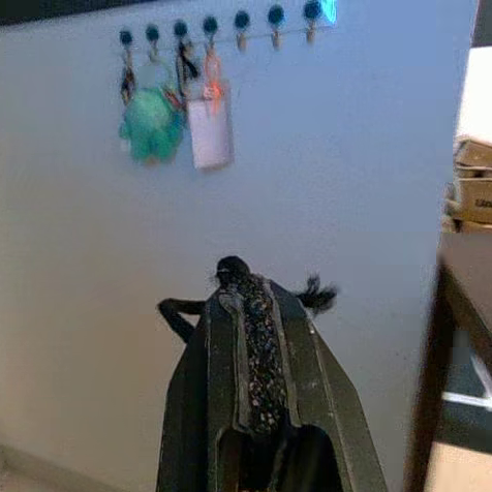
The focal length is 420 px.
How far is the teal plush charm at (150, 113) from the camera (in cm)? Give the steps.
Actual size ≈ 8.7 cm
Endpoints: (150, 88), (150, 160)
Size in pixels = 160 - 88 = 72 px
Depth = focal length * actual size / size in pixels = 420 * 8.7 / 72 = 50.7 cm
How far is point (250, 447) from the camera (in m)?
0.07
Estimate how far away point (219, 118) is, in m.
0.50
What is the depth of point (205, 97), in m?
0.50
